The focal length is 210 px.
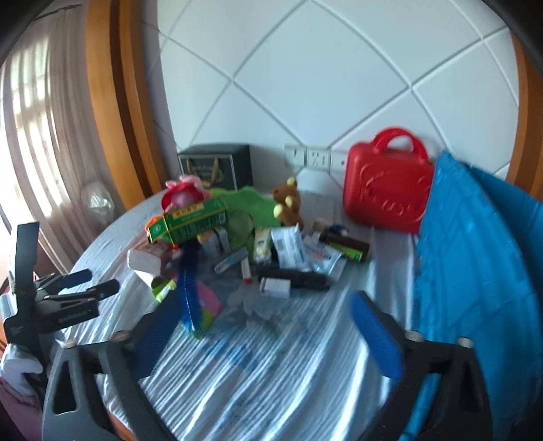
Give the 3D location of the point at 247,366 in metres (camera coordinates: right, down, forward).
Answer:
(-0.035, 0.237, 0.312)

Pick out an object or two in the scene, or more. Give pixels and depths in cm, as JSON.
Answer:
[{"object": "long green box", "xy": [190, 224], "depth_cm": 45.7}, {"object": "pink plush", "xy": [185, 192], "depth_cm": 48.1}, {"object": "dark blue strip", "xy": [190, 292], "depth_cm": 38.5}, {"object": "red carry case", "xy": [387, 187], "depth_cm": 46.8}, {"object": "striped table", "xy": [272, 373], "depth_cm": 29.9}, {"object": "brown teddy bear", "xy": [288, 204], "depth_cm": 49.7}]

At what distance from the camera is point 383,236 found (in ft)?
1.746

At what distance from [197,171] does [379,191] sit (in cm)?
62.8

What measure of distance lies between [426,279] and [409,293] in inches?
5.15

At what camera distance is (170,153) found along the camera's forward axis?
0.885 metres

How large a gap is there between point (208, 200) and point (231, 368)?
375 mm

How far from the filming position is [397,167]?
43.0 centimetres

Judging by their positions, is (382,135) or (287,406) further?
(382,135)

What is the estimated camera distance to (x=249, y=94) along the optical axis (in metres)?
0.606

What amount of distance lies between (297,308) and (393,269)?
10.18 inches

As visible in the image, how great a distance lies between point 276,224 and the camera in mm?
497

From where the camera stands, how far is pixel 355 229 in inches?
22.39

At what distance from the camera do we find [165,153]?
88.5 centimetres

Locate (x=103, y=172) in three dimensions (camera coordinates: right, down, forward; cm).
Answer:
(-130.1, -46.3, 122.8)

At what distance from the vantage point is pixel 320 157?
65.5cm

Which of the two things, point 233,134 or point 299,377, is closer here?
point 299,377

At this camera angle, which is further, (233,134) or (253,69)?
(233,134)
